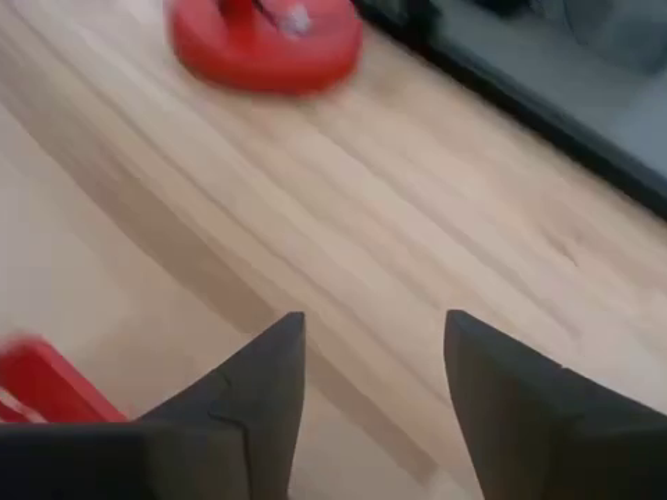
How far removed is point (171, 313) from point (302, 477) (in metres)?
0.10

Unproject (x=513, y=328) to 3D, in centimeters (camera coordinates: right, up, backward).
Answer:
(10.2, -4.5, -25.3)

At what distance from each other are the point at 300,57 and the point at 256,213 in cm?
12.4

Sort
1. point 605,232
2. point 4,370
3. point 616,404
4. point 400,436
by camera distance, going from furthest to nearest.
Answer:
point 605,232, point 400,436, point 4,370, point 616,404

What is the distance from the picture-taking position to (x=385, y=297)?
0.25 metres

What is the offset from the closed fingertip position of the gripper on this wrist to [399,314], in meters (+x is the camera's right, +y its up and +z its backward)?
(0.025, -0.016, -0.137)

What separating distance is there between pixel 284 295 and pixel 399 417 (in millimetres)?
85

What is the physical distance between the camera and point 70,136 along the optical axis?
0.28 metres

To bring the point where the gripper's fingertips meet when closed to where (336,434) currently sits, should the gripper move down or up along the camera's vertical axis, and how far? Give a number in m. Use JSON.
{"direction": "down", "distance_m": 0.066}

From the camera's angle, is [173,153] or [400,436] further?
[173,153]

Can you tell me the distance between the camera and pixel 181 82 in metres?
0.32

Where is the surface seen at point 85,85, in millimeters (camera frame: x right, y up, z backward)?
(-166, 111, -302)

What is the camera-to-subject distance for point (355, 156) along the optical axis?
0.31 meters

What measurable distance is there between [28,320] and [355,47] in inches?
10.74

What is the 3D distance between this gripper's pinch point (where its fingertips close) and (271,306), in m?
0.14

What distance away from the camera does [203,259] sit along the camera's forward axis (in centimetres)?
24.5

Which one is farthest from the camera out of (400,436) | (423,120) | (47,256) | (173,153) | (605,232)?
(423,120)

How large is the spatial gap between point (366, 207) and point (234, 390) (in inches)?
8.90

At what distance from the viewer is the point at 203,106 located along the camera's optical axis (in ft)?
1.02

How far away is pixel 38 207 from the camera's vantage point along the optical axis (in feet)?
0.81

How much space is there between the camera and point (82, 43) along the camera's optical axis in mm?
325

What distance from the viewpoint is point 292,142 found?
0.30 m

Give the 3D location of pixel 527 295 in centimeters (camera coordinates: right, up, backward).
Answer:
(11.6, -2.7, -26.8)

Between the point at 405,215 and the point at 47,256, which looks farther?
the point at 405,215

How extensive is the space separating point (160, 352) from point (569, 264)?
247mm

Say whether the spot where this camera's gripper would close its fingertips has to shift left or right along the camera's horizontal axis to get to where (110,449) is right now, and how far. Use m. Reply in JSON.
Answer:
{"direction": "left", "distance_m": 0.029}

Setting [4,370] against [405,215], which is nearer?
[4,370]
